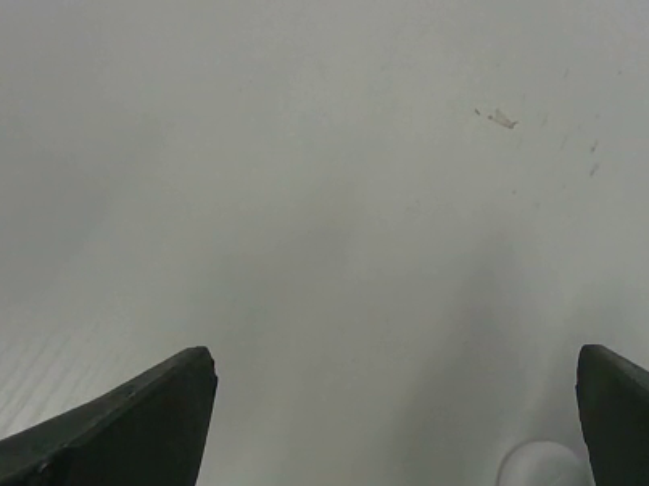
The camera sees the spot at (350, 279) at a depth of thirty-one centimetres.
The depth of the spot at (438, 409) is thirty centimetres.
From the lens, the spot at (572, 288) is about thirty-four centimetres away.
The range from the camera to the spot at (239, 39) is thirty-three centimetres.
